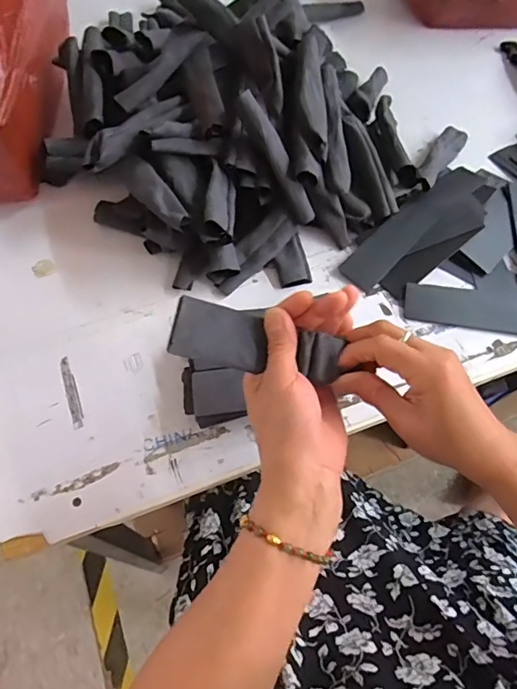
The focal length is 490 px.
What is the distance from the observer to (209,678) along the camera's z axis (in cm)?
29.1

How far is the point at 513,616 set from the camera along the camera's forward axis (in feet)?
1.675

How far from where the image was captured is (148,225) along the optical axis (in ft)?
1.687

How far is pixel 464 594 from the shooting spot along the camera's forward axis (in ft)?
1.808

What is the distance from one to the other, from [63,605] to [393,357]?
108.5cm

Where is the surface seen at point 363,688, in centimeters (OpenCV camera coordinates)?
(6.8, 22.4, 31.6)

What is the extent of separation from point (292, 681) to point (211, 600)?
9.2cm

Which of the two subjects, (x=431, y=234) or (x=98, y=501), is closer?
(x=98, y=501)

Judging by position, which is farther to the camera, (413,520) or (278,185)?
(413,520)

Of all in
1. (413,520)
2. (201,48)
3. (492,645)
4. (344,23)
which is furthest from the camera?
(344,23)

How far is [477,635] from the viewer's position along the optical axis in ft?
1.347

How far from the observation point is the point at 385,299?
22.03 inches

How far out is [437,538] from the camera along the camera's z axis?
0.672m

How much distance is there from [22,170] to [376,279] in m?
0.450

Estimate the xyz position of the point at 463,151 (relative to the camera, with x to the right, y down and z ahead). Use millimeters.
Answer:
(290, -274, 691)

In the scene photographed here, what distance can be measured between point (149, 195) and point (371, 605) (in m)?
0.435

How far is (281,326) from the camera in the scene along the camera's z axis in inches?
13.90

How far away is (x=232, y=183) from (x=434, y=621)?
0.459 metres

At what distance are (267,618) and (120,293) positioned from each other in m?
0.377

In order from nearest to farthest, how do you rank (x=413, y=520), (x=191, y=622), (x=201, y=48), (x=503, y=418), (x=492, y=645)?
(x=191, y=622) → (x=492, y=645) → (x=201, y=48) → (x=413, y=520) → (x=503, y=418)

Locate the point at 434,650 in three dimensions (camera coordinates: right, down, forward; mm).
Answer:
(127, 221, 351)

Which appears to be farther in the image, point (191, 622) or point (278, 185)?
point (278, 185)

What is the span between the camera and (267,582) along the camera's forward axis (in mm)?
305
